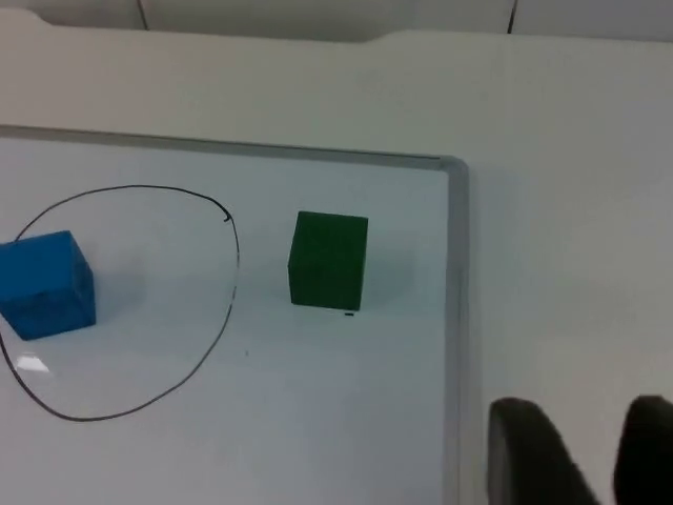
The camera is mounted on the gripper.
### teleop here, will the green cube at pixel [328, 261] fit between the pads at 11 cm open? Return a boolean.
True

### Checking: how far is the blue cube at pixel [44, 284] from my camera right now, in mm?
The blue cube at pixel [44, 284] appears at a camera distance of 409 mm.

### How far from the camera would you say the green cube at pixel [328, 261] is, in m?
The green cube at pixel [328, 261] sits 0.418 m from the camera.

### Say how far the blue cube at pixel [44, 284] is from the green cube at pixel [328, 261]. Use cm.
A straight line from the blue cube at pixel [44, 284] to the green cube at pixel [328, 261] would be 18.0 cm long.

